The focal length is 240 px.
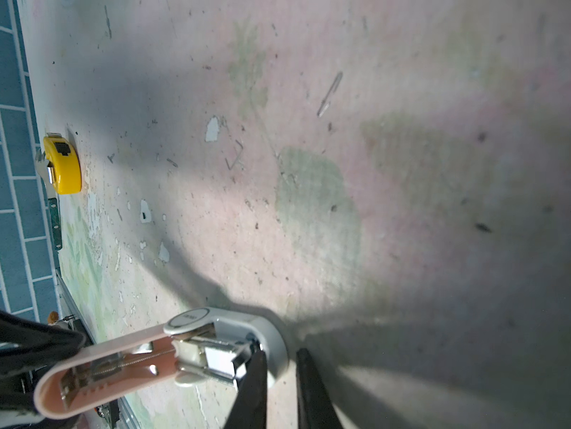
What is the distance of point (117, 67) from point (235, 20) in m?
0.131

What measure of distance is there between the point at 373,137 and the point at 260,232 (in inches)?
2.18

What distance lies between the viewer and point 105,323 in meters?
0.306

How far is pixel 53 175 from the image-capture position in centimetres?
27.1

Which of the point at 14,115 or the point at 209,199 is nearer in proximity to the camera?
the point at 209,199

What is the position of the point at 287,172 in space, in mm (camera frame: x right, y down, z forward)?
(1, -14, 90)

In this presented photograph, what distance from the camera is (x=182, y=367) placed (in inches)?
4.20

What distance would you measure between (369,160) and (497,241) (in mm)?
34

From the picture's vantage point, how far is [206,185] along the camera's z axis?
4.84 inches

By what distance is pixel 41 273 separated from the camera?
1.777ft

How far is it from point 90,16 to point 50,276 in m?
0.615

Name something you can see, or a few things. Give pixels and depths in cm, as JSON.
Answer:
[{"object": "stapler", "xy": [263, 334], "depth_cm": 9.8}, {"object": "yellow tape measure", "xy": [62, 165], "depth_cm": 26.9}]

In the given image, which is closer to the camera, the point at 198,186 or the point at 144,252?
the point at 198,186

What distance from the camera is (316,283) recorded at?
3.42 inches

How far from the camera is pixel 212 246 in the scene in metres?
0.126

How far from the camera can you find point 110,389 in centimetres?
9.7

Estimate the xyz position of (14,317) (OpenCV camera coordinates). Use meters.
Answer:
(-0.118, 0.042, 0.100)

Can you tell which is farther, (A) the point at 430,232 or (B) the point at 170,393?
(B) the point at 170,393
